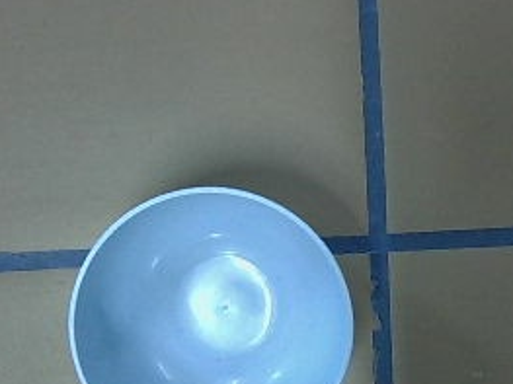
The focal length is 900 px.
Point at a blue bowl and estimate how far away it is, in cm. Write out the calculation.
Pixel: (209, 314)
Edge pixels: (69, 326), (352, 326)
Span in pixels = 352 - 69 = 283 px
Real span ≈ 13.8 cm
Depth = focal length · real span / span in pixels = 900 · 13.8 / 283 = 43.9 cm
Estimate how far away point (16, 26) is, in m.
0.469
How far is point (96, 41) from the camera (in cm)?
47.0
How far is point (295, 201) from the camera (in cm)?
48.0
